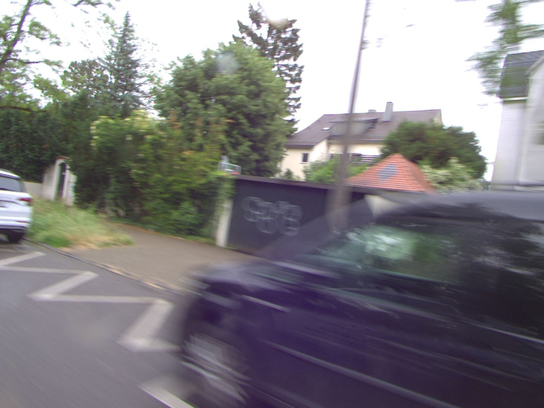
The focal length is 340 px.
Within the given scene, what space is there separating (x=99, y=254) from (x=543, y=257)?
320 inches

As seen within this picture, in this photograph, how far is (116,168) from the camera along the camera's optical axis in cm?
1361

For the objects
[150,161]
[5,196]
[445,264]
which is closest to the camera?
[445,264]

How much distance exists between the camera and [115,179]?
46.4 ft

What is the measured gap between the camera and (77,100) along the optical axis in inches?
784

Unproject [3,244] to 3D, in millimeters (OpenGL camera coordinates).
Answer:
(-5929, -879, -7809)

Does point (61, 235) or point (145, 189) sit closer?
point (61, 235)

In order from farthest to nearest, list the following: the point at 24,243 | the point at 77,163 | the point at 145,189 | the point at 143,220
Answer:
the point at 77,163 > the point at 143,220 > the point at 145,189 > the point at 24,243

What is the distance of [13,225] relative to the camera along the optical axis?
7.53m

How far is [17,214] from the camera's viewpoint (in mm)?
7674

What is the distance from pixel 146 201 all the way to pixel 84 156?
4.01 metres

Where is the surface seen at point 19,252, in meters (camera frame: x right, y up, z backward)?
(-5.15, -0.96, -7.20)

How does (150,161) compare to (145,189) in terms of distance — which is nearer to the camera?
(150,161)

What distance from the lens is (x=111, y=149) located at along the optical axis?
1476cm

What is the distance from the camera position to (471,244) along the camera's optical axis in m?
1.70

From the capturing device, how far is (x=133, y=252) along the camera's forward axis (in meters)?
8.42

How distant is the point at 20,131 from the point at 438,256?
21.8 metres

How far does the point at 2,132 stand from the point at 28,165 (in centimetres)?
239

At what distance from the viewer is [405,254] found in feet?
6.08

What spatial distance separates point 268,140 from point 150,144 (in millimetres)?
9891

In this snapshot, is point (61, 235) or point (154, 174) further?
point (154, 174)

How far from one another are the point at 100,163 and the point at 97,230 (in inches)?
296

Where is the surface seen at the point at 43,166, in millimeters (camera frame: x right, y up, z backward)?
(-13029, 2044, -20162)
